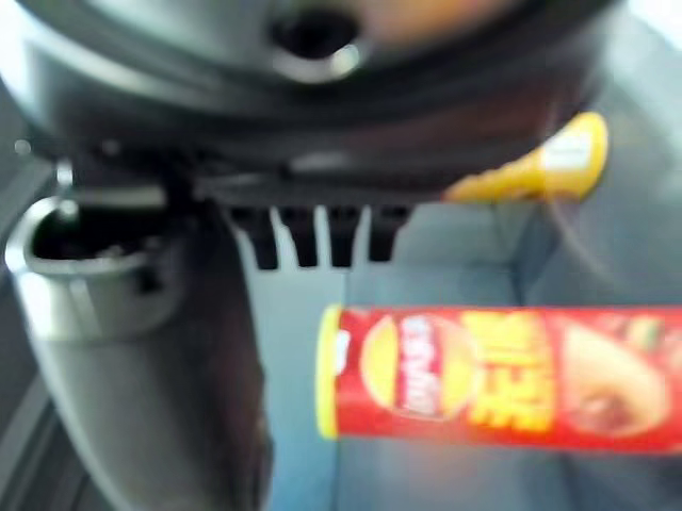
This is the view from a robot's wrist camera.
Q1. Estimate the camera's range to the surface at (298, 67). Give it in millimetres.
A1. 50 mm.

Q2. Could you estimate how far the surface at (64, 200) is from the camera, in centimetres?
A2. 6.9 cm.

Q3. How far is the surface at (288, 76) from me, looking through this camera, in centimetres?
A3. 5.0 cm.

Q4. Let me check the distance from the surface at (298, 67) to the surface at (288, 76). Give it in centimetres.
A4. 0.2 cm.

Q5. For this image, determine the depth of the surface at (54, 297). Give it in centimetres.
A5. 6.9 cm.

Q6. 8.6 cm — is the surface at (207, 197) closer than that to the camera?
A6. Yes.

